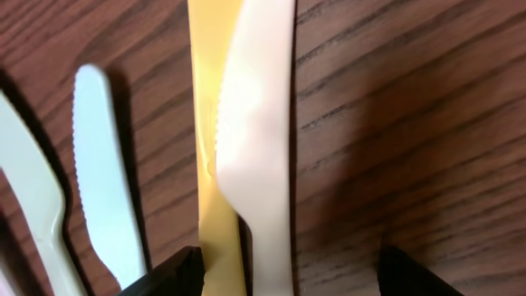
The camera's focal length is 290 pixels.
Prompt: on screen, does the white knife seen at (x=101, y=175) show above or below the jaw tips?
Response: Above.

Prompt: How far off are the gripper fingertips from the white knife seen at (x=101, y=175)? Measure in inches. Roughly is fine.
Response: 3 inches.

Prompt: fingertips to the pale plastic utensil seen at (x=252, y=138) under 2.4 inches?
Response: Yes.

